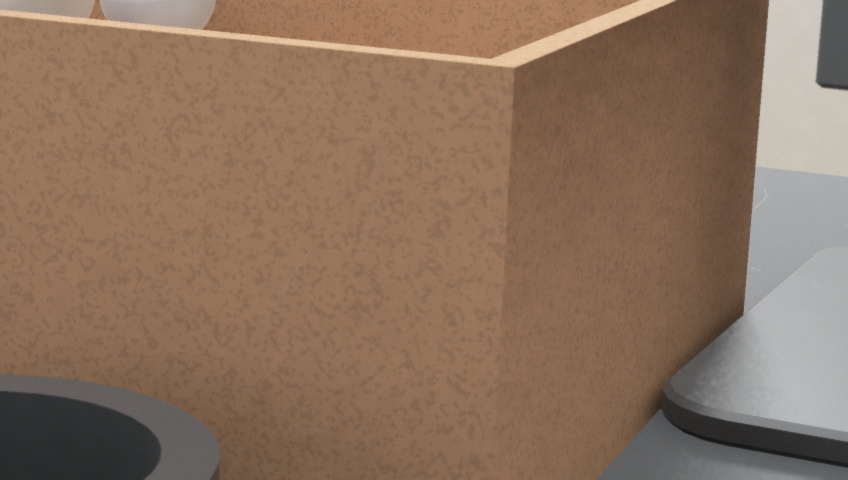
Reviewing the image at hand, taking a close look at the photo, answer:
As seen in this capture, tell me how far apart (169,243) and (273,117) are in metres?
0.041

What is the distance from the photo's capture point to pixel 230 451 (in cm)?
47.2

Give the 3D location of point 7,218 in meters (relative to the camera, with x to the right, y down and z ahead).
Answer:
(-0.098, -0.005, 0.481)

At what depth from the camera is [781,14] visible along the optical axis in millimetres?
3840

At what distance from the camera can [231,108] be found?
453mm

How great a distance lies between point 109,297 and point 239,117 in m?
0.056

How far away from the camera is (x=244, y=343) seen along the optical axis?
46.5 cm

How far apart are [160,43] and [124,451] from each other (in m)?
0.093

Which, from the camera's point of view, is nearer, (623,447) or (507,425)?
(507,425)

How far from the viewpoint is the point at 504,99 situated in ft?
1.409

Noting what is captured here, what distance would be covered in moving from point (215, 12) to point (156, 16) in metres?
0.051

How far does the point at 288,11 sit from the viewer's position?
72.1 cm

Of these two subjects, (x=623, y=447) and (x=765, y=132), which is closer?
(x=623, y=447)

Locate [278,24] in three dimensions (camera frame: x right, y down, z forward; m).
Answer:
(-0.051, -0.076, 0.723)

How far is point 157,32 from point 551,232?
0.099 meters

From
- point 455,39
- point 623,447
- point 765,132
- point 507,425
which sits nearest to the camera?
point 507,425

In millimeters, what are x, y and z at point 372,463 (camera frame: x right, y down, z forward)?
(-12, 50, 459)

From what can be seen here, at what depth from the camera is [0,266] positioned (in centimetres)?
48.4

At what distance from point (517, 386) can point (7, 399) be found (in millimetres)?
112

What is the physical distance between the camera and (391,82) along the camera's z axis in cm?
43.8

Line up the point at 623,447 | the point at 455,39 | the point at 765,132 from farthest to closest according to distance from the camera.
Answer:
1. the point at 765,132
2. the point at 455,39
3. the point at 623,447

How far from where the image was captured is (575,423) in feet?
1.666

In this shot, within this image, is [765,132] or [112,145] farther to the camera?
[765,132]
